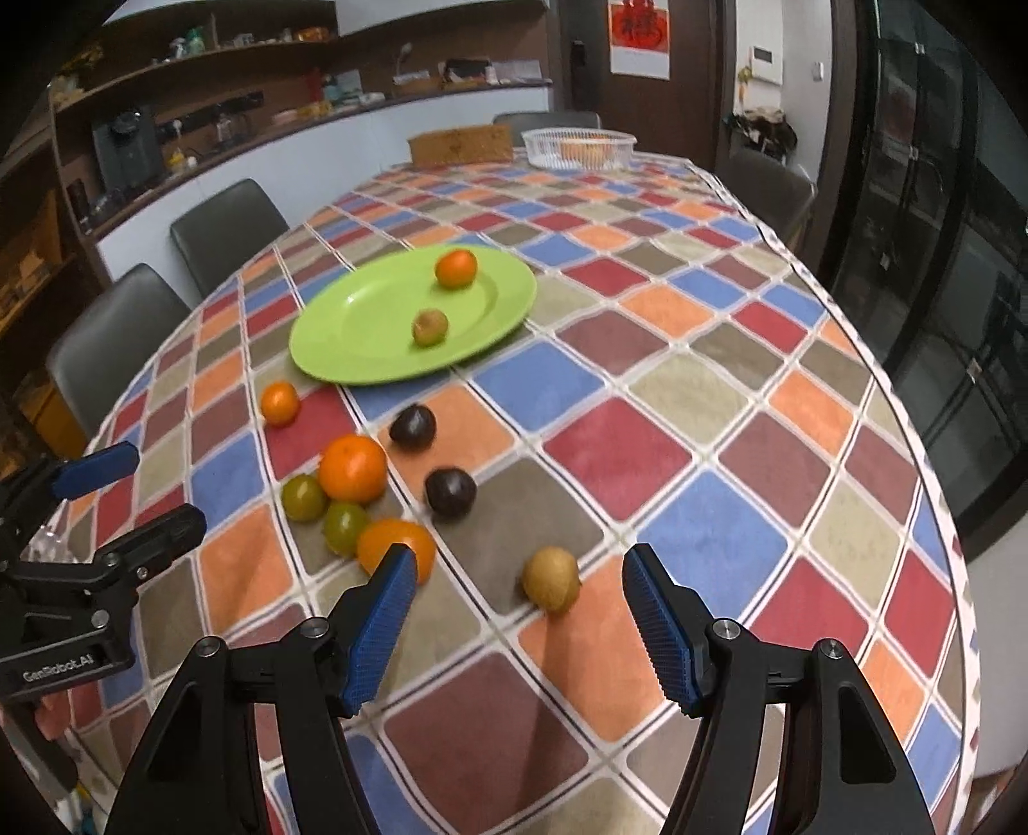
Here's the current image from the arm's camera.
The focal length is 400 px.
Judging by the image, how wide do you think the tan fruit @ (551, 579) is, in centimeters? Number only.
2.7
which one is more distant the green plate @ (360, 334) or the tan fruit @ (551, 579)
green plate
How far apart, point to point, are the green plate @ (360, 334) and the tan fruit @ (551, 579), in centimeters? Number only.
26.2
